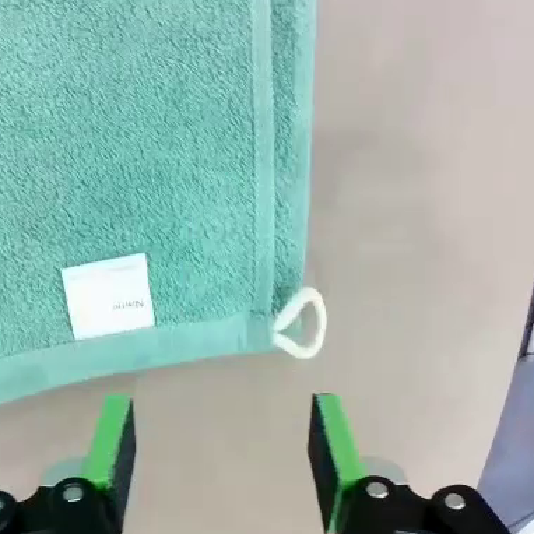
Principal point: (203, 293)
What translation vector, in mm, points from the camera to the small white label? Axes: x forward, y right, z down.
196, -38, 0
